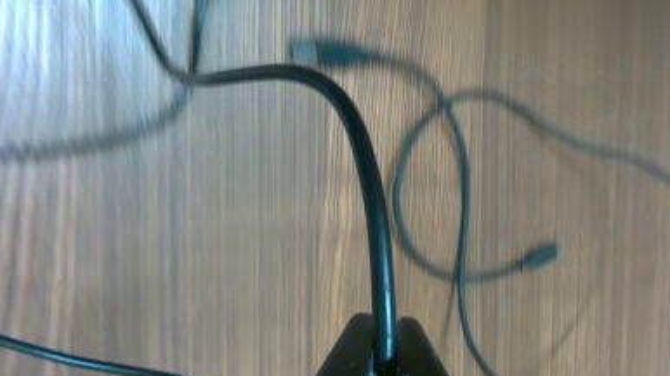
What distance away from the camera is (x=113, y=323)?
10.46 inches

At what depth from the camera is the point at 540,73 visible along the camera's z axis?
1.230ft

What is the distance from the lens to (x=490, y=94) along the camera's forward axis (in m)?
0.355

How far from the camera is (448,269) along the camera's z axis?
0.355m

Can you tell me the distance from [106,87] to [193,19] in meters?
0.050

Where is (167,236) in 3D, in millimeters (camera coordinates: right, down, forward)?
(-77, 22, 272)

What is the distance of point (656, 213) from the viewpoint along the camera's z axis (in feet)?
1.510

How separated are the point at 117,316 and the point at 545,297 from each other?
28.5 centimetres

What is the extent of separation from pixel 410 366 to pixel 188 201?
0.706 feet

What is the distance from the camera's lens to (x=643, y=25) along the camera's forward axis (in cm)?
42.5

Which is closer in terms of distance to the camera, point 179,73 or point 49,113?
point 49,113

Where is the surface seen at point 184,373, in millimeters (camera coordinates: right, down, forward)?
(-71, 88, 284)

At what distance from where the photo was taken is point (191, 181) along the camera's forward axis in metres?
0.274

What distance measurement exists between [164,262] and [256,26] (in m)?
0.121

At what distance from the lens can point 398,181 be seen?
0.329 metres

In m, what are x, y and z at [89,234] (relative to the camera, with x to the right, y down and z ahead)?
(-0.105, 0.020, 0.256)

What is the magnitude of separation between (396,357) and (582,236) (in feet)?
1.245

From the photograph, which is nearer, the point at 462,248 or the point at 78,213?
the point at 78,213

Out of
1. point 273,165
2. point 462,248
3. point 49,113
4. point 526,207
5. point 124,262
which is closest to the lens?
point 49,113

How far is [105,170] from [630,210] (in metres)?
0.390

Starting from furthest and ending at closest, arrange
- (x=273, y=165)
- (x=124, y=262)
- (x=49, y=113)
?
(x=273, y=165) > (x=124, y=262) > (x=49, y=113)

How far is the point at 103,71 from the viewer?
0.250 meters

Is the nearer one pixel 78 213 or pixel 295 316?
pixel 78 213
